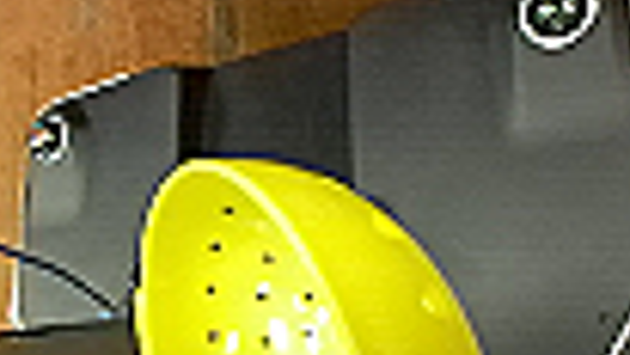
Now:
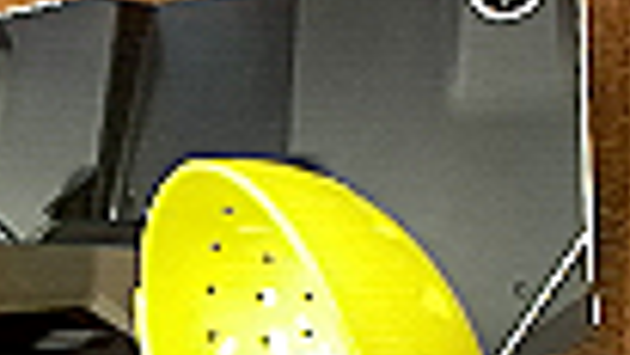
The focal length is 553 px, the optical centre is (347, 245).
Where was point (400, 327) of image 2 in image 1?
moved
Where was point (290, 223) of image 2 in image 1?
moved
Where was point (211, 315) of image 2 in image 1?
moved
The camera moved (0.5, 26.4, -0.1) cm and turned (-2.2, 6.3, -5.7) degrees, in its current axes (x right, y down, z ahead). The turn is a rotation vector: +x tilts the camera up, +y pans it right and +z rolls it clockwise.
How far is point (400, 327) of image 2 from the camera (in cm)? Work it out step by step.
In image 1: it moved, so can't triangulate
Depth ≈ 12.7 cm
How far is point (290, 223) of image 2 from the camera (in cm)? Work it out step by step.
In image 1: it moved, so can't triangulate
Depth ≈ 13.7 cm
